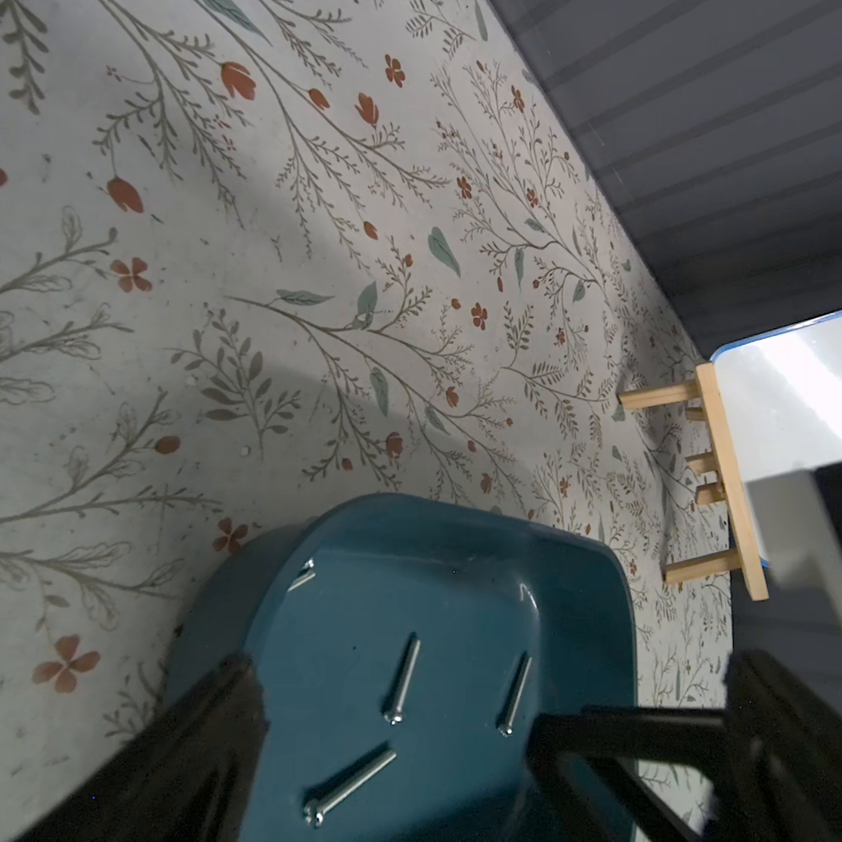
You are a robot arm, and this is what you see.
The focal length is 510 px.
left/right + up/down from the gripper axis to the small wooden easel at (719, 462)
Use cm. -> 20.4 cm right; 16.7 cm down.
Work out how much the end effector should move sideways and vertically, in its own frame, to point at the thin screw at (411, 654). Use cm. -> 3.5 cm left; 12.2 cm down.
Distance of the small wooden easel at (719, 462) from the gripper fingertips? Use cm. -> 40.6 cm.
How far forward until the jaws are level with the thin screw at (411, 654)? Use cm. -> 9.6 cm.
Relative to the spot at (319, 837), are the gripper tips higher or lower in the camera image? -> Higher.
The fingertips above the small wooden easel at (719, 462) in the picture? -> No.
